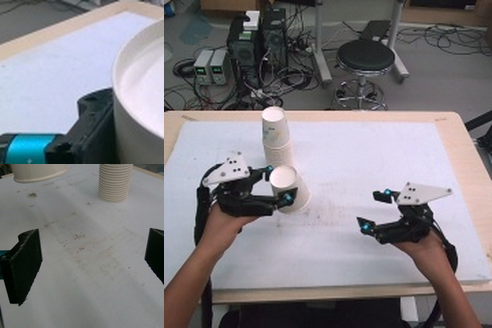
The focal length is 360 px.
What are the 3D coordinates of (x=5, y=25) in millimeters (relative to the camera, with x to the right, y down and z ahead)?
(-395, -305, 2235)

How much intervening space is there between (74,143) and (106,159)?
1.2cm

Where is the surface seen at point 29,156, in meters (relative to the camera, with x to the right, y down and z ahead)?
(-0.011, 0.017, 0.086)

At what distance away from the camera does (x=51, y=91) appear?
1.439 feet

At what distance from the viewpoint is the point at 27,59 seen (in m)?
0.507

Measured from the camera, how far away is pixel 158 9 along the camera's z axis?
2.359 feet

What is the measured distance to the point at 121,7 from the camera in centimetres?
73.3

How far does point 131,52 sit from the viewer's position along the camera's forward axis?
9.1cm

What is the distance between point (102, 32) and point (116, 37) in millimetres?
27

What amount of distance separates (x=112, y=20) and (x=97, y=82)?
0.203 m

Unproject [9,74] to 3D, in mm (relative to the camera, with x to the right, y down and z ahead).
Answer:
(-81, -8, 474)

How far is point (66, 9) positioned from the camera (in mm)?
2477

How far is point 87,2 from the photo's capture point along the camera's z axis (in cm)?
242.0

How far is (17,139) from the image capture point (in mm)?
89

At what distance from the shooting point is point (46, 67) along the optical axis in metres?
0.486
